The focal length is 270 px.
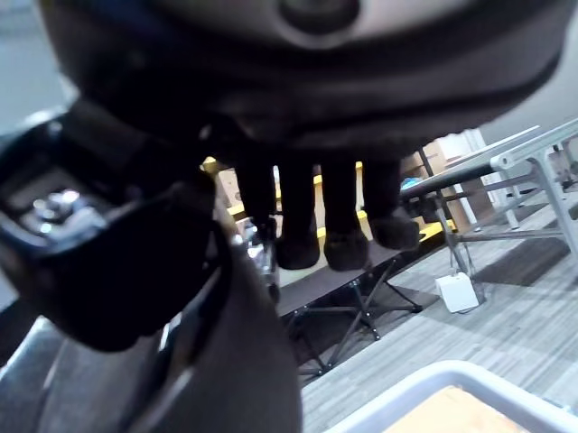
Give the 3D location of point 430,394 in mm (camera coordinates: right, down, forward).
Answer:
(136, 175, 278)

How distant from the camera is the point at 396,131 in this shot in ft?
0.20

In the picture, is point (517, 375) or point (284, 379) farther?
point (517, 375)

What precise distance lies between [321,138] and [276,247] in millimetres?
51

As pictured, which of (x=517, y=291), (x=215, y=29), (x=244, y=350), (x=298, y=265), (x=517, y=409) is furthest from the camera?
(x=517, y=291)

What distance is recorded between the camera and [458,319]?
1374 millimetres

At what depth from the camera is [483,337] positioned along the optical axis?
1181 mm

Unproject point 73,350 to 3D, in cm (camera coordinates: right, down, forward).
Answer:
(-5.3, 3.1, 6.5)

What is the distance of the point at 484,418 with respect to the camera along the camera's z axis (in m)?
0.23

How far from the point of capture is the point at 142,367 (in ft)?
0.20

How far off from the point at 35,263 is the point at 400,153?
3.20 inches

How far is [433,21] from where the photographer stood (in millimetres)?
42

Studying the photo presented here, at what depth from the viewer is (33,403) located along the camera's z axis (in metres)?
0.07

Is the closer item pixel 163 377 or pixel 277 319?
pixel 163 377

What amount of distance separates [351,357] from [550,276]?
3.606ft

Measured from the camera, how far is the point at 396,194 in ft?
0.37

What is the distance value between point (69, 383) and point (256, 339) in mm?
45

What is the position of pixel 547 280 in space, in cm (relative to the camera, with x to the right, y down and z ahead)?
(127.3, 29.4, 137.6)

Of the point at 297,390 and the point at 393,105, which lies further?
the point at 297,390

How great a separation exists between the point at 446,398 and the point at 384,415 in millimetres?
64

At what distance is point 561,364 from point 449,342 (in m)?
0.40

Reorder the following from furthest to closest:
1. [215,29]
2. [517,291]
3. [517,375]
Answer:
[517,291] → [517,375] → [215,29]

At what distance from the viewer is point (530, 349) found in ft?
3.34
